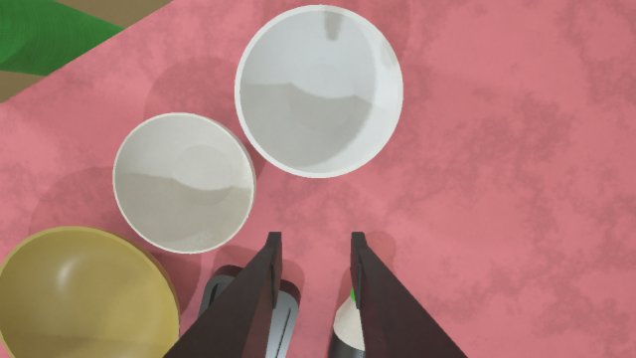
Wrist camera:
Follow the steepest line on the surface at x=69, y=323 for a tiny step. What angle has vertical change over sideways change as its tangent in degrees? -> 31
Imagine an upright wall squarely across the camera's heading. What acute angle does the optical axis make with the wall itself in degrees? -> 11
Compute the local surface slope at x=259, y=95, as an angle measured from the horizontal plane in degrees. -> 62
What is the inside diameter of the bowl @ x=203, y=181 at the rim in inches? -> 3.8
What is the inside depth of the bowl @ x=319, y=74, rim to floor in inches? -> 2.0
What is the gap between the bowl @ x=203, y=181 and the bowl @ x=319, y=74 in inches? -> 0.4
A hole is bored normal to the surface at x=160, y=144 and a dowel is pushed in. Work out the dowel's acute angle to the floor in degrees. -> 45
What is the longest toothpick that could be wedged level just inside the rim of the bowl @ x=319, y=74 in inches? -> 3.9
